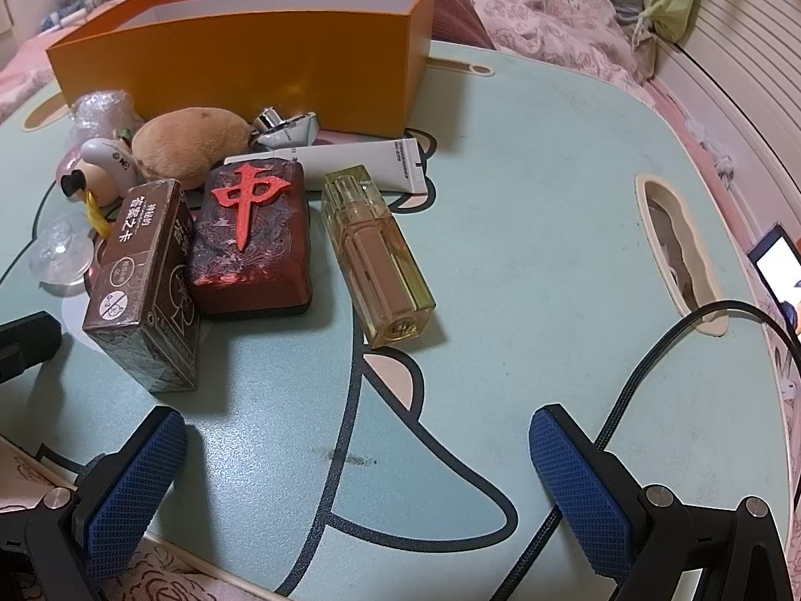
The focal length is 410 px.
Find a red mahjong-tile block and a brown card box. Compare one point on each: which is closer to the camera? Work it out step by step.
Red mahjong-tile block: at (253, 233), depth: about 12.2 cm
Brown card box: at (148, 286), depth: about 9.4 cm
Depths: 9.4 < 12.2
Closer: brown card box
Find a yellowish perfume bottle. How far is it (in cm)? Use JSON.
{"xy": [379, 260], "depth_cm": 12.9}
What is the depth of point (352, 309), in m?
0.138
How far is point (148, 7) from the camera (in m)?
0.241
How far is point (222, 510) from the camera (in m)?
0.099
